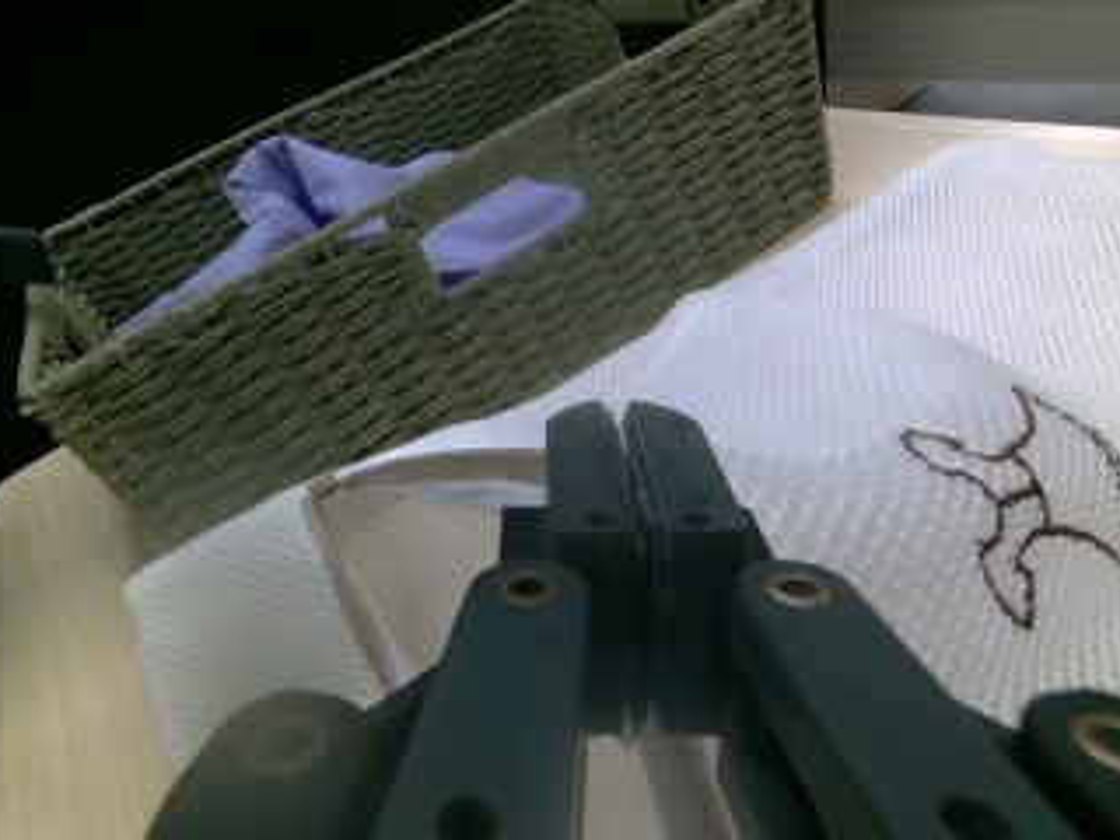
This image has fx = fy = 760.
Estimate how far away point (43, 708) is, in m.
0.315
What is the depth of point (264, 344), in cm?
29.5
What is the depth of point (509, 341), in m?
0.348
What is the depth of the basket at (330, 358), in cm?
33.5
